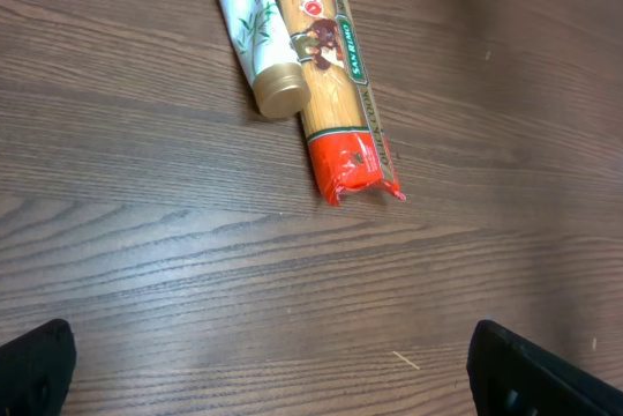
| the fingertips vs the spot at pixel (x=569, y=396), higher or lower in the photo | higher |
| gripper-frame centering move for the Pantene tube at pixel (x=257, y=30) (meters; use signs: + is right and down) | -0.007, -0.068 |
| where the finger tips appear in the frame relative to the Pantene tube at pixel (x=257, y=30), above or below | below |
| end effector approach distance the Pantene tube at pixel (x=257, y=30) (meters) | 0.298 |
